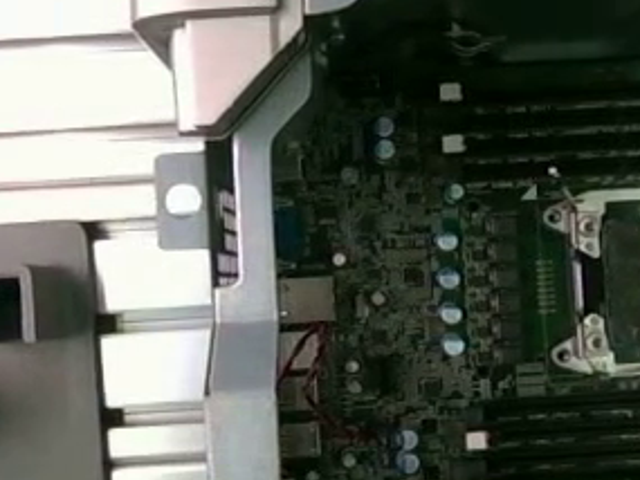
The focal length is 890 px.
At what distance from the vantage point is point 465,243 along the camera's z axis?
35.5 cm

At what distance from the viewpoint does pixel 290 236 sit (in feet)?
1.164

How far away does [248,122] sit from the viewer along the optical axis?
0.225 metres

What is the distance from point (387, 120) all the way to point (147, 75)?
106 millimetres

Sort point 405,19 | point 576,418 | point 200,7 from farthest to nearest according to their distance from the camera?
point 576,418 → point 405,19 → point 200,7

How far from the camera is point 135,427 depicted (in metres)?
0.378

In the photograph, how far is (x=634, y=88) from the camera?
354mm

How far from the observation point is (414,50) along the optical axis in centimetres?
33.3

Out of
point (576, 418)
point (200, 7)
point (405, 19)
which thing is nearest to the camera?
point (200, 7)

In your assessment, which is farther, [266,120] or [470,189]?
[470,189]

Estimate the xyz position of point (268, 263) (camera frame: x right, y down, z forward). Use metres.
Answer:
(-0.012, 0.006, 0.223)

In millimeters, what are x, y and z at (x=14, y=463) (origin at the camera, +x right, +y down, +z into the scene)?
(-126, 93, 373)

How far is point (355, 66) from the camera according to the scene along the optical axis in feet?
1.135

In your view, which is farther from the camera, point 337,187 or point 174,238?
point 337,187

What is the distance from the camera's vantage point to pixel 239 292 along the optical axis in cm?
22.2

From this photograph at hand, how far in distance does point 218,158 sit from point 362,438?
165 millimetres

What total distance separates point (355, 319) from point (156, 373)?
8.9 centimetres

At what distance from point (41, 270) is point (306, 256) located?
0.104 m

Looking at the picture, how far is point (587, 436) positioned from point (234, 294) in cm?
19.1

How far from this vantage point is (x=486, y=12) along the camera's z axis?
0.278 m

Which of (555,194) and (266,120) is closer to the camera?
(266,120)

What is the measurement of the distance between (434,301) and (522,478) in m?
0.079

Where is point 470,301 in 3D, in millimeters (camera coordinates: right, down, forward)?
(60, 25, 353)
